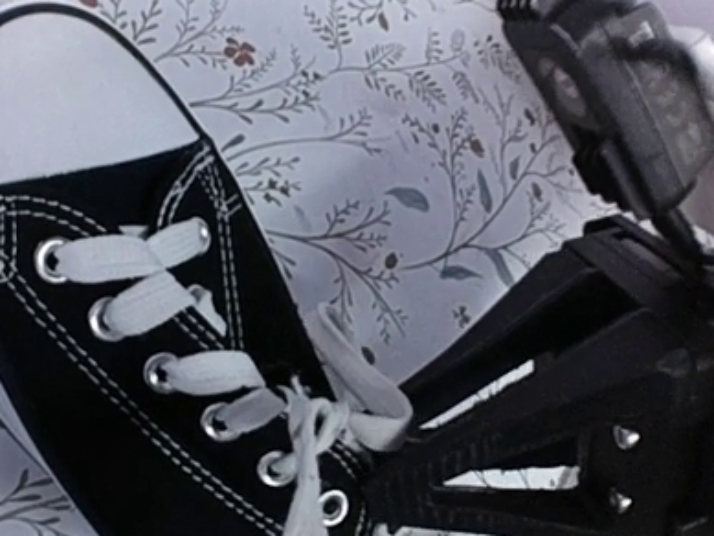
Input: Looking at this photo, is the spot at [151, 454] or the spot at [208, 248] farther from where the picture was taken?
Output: The spot at [208, 248]
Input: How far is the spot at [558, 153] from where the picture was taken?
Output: 39.1 centimeters
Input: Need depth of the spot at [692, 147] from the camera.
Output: 11.0 centimeters
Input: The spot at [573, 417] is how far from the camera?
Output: 13.0 centimeters
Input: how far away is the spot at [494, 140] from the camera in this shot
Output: 33.6 centimeters
